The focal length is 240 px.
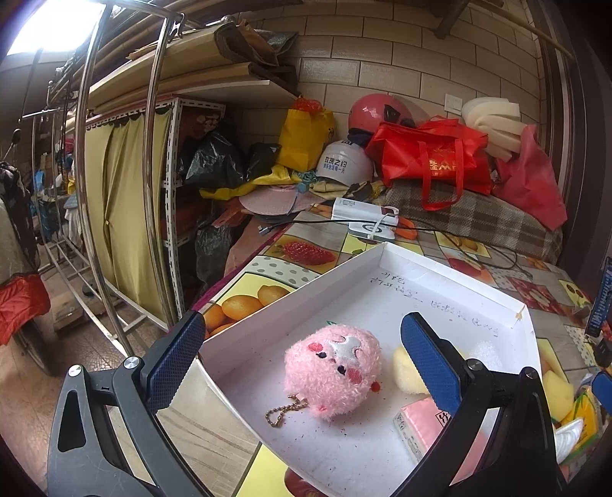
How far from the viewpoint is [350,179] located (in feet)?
2.516

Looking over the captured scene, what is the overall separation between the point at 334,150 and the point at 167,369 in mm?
827

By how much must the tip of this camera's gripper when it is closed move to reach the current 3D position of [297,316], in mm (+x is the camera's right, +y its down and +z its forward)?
(-6, 26, 82)

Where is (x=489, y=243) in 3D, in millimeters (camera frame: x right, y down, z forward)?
(613, -23, 596)

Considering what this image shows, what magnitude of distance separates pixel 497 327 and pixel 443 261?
186mm

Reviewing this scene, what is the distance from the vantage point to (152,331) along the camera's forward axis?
0.862 meters

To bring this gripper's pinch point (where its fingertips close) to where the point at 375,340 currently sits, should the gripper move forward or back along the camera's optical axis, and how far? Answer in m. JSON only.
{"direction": "forward", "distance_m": 0.029}

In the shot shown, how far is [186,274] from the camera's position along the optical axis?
3.196ft

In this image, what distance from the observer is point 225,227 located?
825mm

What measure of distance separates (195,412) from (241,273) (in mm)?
188

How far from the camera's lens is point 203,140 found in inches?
30.56

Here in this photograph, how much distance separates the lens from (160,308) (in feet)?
3.147

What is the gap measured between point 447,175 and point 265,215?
0.579 meters

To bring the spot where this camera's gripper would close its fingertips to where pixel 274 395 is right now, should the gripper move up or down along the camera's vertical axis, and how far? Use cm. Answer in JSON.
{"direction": "down", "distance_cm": 7.1}

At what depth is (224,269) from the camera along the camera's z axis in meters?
0.894

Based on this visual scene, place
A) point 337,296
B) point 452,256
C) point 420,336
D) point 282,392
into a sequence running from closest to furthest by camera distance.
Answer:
1. point 420,336
2. point 282,392
3. point 337,296
4. point 452,256

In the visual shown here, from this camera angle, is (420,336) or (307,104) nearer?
(420,336)

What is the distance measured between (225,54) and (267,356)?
675 millimetres

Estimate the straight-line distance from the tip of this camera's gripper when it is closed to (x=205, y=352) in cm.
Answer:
7.3

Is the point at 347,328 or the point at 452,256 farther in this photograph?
the point at 452,256

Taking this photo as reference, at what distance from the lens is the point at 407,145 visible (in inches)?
23.56

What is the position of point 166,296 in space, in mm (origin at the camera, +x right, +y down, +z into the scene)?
(-499, 170, 744)

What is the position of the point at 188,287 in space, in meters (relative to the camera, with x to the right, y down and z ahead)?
(-0.541, 0.175, 1.009)

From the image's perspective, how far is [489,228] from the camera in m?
0.581

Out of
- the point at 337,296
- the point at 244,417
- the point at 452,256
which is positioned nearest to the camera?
the point at 244,417

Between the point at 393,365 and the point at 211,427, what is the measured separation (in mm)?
156

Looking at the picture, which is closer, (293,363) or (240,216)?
(293,363)
